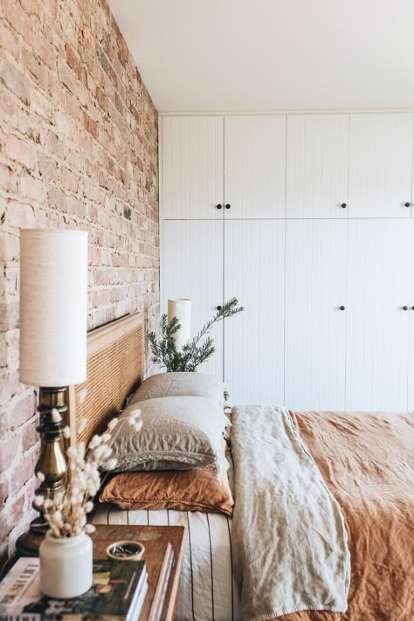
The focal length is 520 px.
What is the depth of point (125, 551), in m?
1.232
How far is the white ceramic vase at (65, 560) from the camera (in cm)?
100.5
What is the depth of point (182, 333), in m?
3.168
